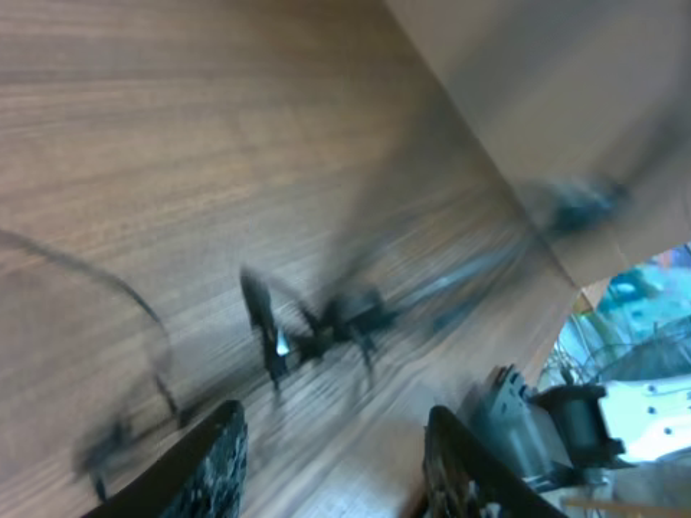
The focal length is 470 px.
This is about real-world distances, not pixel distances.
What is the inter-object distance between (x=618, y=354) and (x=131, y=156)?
1796 millimetres

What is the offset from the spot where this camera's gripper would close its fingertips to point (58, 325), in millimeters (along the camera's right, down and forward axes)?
(-199, 13, 227)

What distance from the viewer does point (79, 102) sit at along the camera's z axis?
1.347 ft

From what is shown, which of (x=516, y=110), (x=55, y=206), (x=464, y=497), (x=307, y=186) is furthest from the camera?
(x=516, y=110)

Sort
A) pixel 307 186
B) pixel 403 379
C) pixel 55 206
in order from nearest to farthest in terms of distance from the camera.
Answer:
pixel 55 206 < pixel 403 379 < pixel 307 186

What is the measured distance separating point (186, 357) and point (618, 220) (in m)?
0.81

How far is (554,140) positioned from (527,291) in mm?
301

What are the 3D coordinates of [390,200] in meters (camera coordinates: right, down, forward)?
(0.063, -0.081, 0.653)

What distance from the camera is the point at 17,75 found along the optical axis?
1.263ft

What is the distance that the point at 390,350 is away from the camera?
0.52m

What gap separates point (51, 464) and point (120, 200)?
208 mm

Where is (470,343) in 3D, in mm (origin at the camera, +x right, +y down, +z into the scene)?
(166, 112, 622)

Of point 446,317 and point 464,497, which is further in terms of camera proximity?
point 446,317

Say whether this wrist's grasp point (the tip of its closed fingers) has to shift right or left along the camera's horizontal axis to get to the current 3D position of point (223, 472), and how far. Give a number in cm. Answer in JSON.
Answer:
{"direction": "left", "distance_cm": 1.8}

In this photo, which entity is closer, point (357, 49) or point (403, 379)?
point (403, 379)

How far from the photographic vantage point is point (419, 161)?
75.5 cm

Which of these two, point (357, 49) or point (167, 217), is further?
point (357, 49)

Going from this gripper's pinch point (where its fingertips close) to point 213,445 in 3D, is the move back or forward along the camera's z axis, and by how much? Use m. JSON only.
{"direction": "back", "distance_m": 0.024}

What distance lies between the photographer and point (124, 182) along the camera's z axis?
404 millimetres

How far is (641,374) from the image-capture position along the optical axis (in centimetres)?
156.4

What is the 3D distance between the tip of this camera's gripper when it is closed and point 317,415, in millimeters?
347

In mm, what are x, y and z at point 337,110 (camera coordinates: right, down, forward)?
(-11, -214, 670)

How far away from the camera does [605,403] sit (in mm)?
410

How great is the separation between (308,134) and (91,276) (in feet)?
1.11

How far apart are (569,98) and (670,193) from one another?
23.8 cm

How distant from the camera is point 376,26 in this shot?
34.71 inches

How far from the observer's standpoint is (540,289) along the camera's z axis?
0.83m
